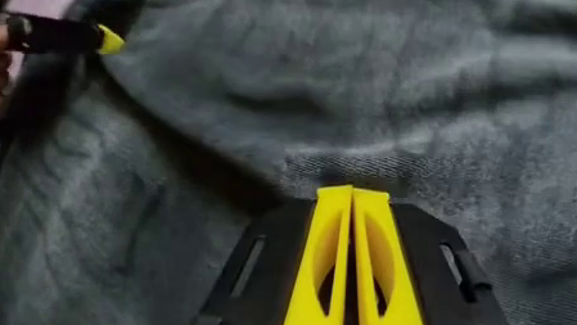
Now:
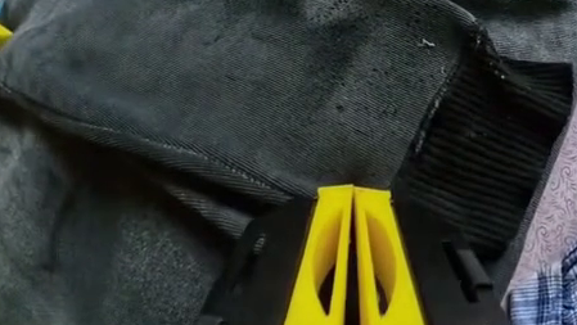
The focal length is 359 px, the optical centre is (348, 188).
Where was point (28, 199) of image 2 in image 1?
[108, 202]
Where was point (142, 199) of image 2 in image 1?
[236, 206]
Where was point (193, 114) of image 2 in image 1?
[297, 125]
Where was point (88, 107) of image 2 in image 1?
[183, 114]
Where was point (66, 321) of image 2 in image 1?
out of view
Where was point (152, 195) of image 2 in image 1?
[248, 203]
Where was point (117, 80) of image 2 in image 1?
[215, 90]
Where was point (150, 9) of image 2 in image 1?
[250, 26]
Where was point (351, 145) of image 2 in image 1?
[459, 156]
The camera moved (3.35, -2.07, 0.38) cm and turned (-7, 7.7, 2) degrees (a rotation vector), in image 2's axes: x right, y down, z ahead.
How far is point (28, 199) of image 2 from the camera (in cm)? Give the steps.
In image 1: (108, 202)
Lens distortion: too large to triangulate
Estimated depth: about 23.7 cm
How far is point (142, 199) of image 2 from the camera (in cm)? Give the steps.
In image 1: (236, 206)
Lens distortion: too large to triangulate
Estimated depth: about 22.3 cm
